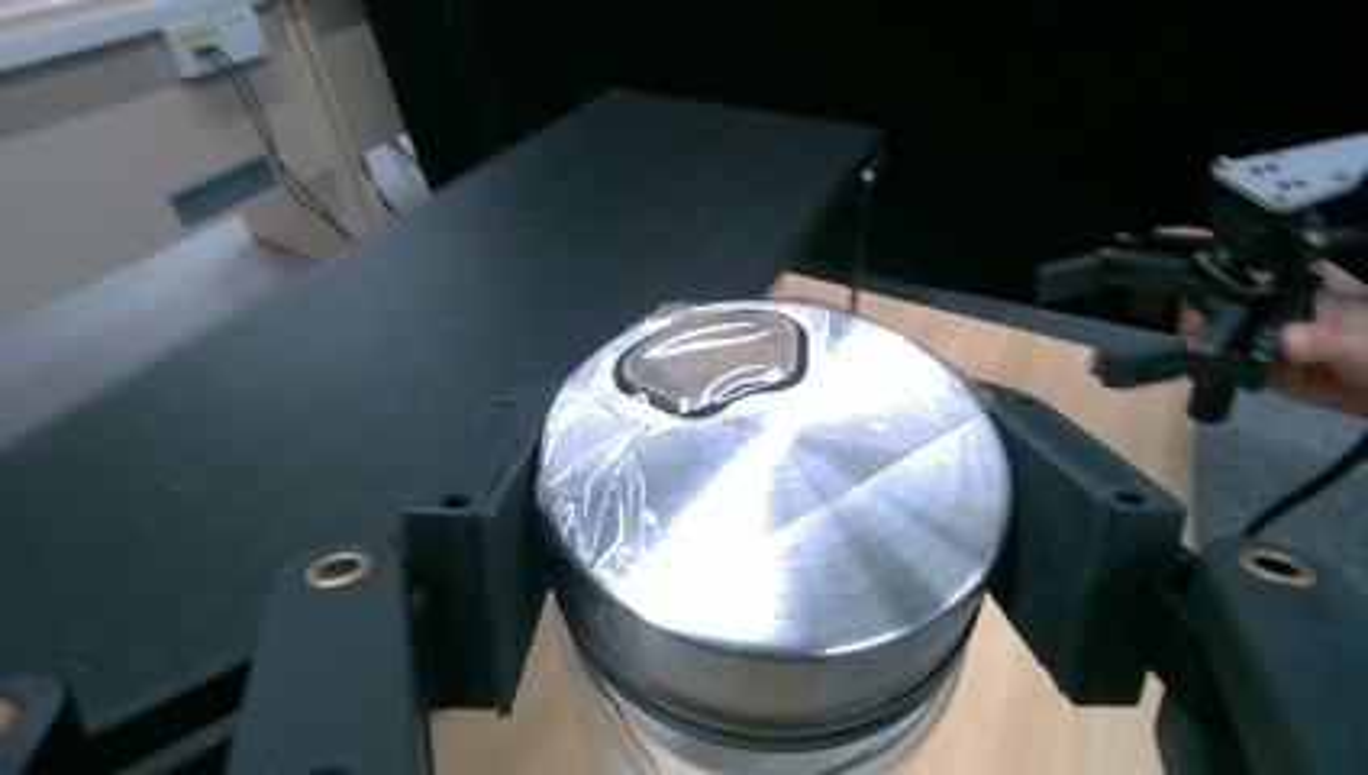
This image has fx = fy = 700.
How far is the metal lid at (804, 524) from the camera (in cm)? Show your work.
Real size ≈ 5.0 cm
Edge pixels: (539, 489), (993, 550)
Size in the image = sqrt((993 - 539)^2 + (550 - 489)^2) = 458 px
Distance from the camera = focal length * real size / size in the image = 700 * 5.0 / 458 = 7.6 cm
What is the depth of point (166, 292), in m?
2.032
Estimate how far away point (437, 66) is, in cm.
153.6
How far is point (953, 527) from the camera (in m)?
0.076
